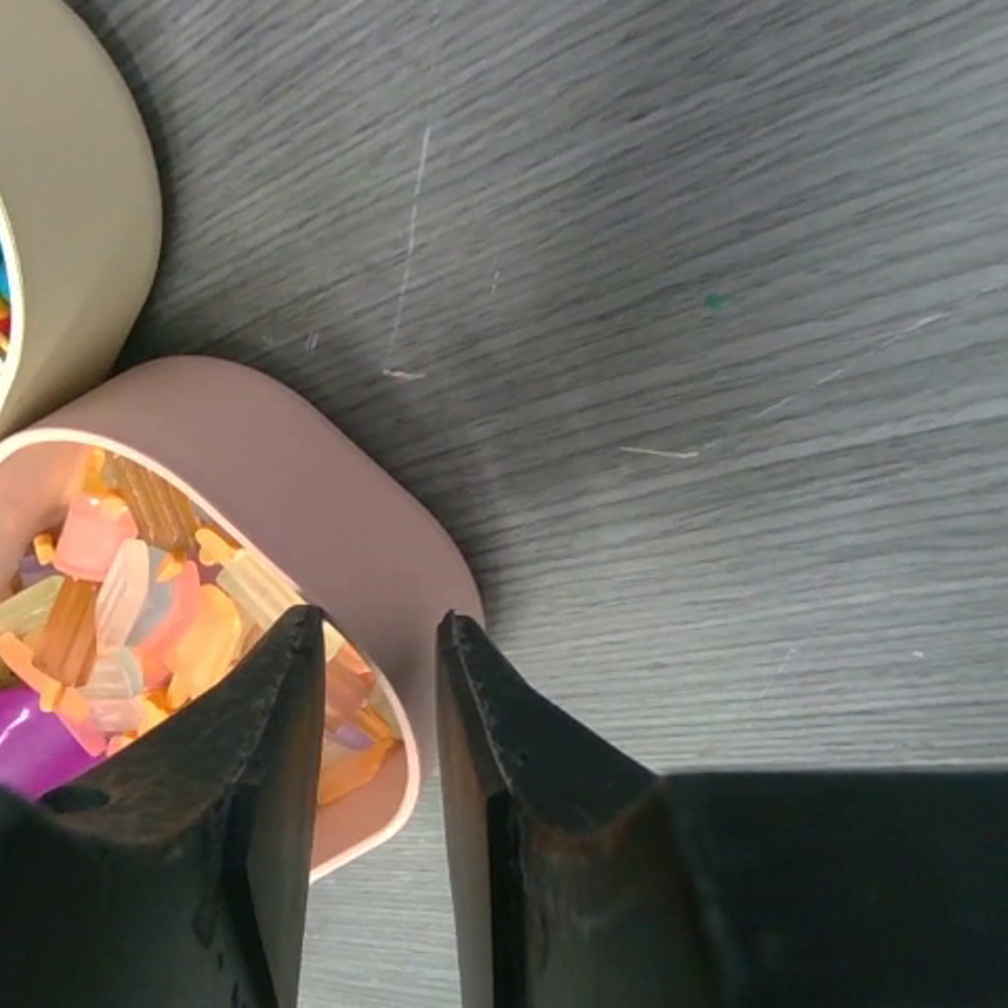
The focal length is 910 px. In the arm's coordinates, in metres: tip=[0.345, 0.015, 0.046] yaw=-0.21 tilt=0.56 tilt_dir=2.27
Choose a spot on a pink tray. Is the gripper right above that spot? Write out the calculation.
Pink tray: at (358, 484)
Where the gripper would land: (391, 608)
Gap right in the image ≈ -0.014 m
Gap up in the image ≈ 0.013 m
Image right, in the arm's axes = (cos(yaw), sin(yaw)) = (cos(-0.21), sin(-0.21)) = (0.978, -0.208)
Image up, in the arm's axes = (-sin(yaw), cos(yaw)) = (0.208, 0.978)
Move = gap right × image right + gap up × image up = -0.014 × (0.978, -0.208) + 0.013 × (0.208, 0.978) = (-0.011, 0.016) m
Target = tip + move = (0.345, 0.015) + (-0.011, 0.016) = (0.334, 0.031) m
Length of the move = √((-0.011)² + 0.016²) = 0.019 m
Lined up (within 0.02 m)? 0.019 < 0.02, so yes
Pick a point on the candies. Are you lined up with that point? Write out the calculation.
Candies: at (124, 612)
Where the gripper would land: (391, 608)
Gap right in the image ≈ -0.068 m
Gap up in the image ≈ -0.029 m
Image right, in the arm's axes = (cos(yaw), sin(yaw)) = (cos(-0.21), sin(-0.21)) = (0.978, -0.208)
Image up, in the arm's axes = (-sin(yaw), cos(yaw)) = (0.208, 0.978)
Move = gap right × image right + gap up × image up = -0.068 × (0.978, -0.208) + (-0.029) × (0.208, 0.978) = (-0.073, -0.014) m
Target = tip + move = (0.345, 0.015) + (-0.073, -0.014) = (0.272, 0.001) m
Length of the move = √((-0.073)² + (-0.014)²) = 0.074 m
Lined up (within 0.02 m)? 0.074 ≥ 0.02, so no
